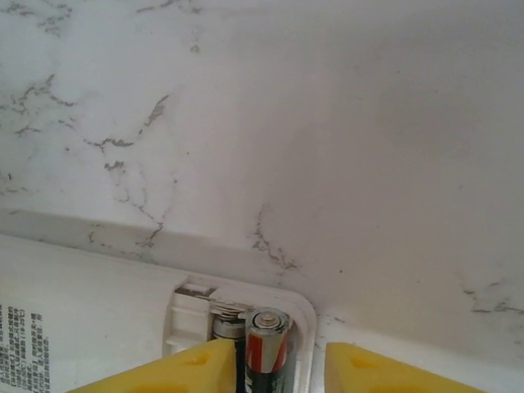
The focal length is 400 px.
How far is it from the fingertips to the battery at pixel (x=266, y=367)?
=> 0.004 meters
